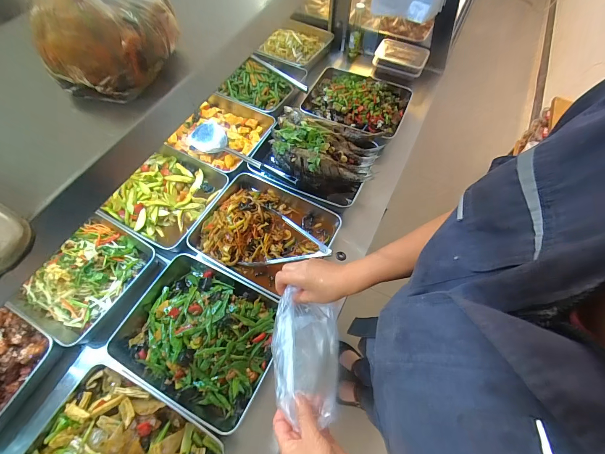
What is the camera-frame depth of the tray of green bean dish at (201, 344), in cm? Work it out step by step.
Opposite edges: (138, 301), (259, 387)
Real size across the line of sight: about 29.8 cm
Apparent size = sqrt((259 - 138)^2 + (387 - 301)^2) = 148 px
Focal length: about 290 px
Distance from the camera = focal length * real size / apparent size = 290 * 29.8 / 148 = 58.4 cm
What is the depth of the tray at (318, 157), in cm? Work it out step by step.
Opposite edges: (269, 135), (370, 176)
Real size across the line of sight: about 29.4 cm
Apparent size = sqrt((370 - 269)^2 + (176 - 135)^2) = 109 px
Distance from the camera = focal length * real size / apparent size = 290 * 29.4 / 109 = 78.2 cm
